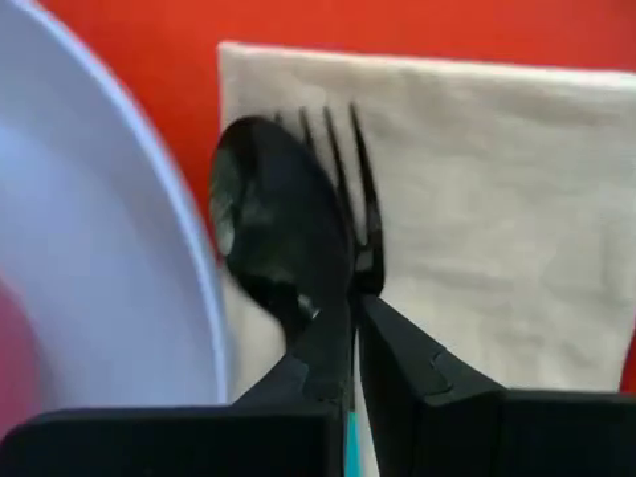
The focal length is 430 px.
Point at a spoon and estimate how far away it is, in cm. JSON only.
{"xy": [282, 239], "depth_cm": 13.1}
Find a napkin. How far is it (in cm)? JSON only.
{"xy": [524, 154], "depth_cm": 11.6}
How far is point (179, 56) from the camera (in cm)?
14.1
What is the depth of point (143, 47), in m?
0.144
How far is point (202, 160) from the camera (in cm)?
14.5
